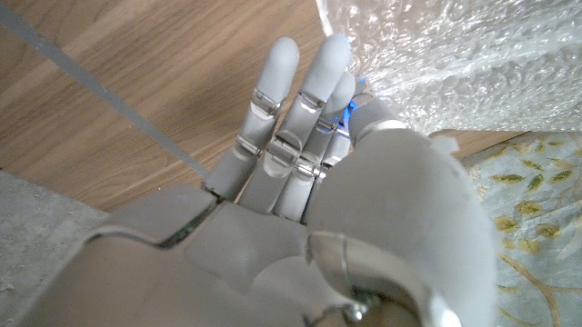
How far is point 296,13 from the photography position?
0.241 metres

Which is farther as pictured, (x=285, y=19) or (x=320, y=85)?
(x=285, y=19)

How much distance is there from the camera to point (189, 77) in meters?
0.268

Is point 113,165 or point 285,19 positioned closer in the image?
point 285,19

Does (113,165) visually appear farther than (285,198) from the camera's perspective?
Yes

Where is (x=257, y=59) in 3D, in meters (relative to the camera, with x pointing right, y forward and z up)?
(-0.049, 0.269, 0.137)

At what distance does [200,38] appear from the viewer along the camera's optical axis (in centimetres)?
24.0

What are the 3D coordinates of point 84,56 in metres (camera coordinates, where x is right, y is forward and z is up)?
(-0.242, 0.232, 0.121)

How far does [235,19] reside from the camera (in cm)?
23.5

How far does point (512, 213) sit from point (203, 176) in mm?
613

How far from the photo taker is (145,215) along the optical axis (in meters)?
0.063

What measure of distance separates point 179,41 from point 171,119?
4.26 inches

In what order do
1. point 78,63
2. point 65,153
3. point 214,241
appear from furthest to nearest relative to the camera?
point 65,153
point 78,63
point 214,241

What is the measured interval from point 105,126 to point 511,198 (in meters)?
0.733

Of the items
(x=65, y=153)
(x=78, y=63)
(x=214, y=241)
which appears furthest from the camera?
(x=65, y=153)

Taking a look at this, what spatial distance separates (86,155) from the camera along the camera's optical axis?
0.319 m

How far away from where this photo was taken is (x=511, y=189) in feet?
1.373

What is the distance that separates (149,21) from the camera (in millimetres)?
221

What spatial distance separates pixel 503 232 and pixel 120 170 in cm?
71.5

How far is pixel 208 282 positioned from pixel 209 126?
1.010 feet

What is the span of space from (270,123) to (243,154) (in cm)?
2.0

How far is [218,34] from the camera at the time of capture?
24.1 cm

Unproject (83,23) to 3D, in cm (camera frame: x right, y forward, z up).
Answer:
(-22.2, 21.2, 14.3)
